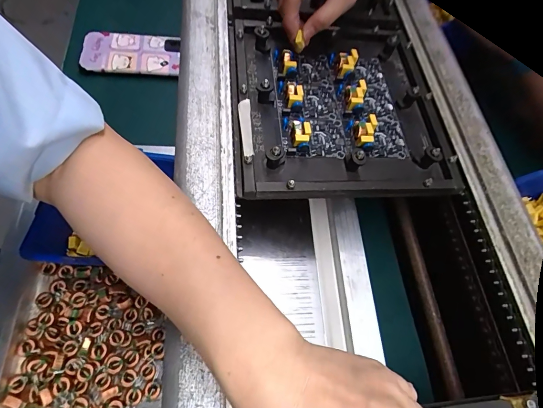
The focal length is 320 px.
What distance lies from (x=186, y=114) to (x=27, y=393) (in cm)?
27.3

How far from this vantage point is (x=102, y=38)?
0.453 metres

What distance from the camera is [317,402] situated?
15.0cm

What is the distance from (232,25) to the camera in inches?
14.36

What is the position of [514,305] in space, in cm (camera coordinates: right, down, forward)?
(20.0, 8.3, 26.3)

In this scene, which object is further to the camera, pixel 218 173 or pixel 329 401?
pixel 218 173

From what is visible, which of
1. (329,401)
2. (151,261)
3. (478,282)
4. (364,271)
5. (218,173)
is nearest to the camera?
(329,401)

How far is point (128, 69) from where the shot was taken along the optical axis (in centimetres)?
44.2

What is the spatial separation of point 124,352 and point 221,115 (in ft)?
0.777

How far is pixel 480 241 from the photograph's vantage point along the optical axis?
29.3 centimetres

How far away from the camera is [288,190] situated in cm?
27.2

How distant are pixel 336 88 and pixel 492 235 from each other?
0.208 m

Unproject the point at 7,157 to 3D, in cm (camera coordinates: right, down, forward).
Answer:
(-14.8, -2.6, 17.9)

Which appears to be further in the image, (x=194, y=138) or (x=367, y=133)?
(x=367, y=133)

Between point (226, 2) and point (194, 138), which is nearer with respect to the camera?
point (194, 138)

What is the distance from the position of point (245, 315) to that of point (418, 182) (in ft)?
0.685

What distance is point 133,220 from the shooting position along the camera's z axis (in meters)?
0.191

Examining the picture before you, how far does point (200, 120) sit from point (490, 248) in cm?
28.3

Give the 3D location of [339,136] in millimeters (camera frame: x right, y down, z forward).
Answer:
(68, -67, 318)

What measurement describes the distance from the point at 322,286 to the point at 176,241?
0.205 meters

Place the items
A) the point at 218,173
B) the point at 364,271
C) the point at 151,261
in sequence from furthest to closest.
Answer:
1. the point at 364,271
2. the point at 218,173
3. the point at 151,261

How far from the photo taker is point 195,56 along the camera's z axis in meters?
0.321

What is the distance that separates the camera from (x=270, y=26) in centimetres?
36.0
